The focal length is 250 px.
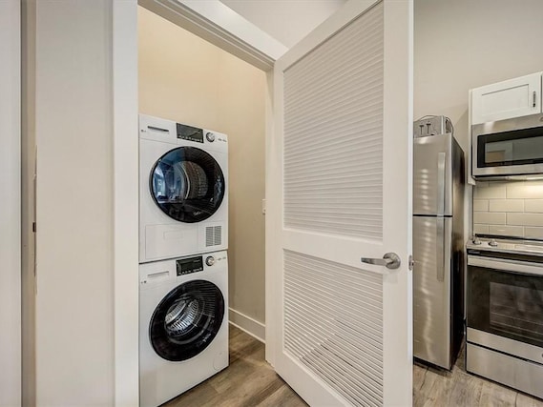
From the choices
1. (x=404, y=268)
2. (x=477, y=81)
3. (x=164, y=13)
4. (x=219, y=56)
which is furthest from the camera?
(x=219, y=56)

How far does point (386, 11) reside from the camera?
104 cm

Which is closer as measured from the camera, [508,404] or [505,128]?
[508,404]

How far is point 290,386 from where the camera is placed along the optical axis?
159cm

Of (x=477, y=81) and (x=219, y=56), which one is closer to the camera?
(x=477, y=81)

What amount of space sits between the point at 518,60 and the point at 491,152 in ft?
2.90

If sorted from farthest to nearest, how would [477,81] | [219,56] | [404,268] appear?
[219,56] > [477,81] > [404,268]

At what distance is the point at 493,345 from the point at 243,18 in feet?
8.49

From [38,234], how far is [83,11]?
0.96 meters

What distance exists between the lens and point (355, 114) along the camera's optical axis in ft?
3.98

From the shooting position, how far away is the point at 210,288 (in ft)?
5.35

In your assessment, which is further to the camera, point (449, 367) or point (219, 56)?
point (219, 56)

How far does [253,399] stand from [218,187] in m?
1.31

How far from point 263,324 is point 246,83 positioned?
216cm

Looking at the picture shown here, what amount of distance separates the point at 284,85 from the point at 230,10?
51 cm

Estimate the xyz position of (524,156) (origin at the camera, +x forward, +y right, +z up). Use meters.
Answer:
(1.70, 1.67, 0.31)

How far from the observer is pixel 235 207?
2501 mm

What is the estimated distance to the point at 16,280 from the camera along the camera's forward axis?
3.70 ft

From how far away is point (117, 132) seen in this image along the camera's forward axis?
1.07 metres

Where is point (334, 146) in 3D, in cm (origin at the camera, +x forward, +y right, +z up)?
(132, 33, 30)

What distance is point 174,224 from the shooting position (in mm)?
1448

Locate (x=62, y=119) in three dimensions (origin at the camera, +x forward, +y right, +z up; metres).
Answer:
(1.04, -0.87, 0.35)

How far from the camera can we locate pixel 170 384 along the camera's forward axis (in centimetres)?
146
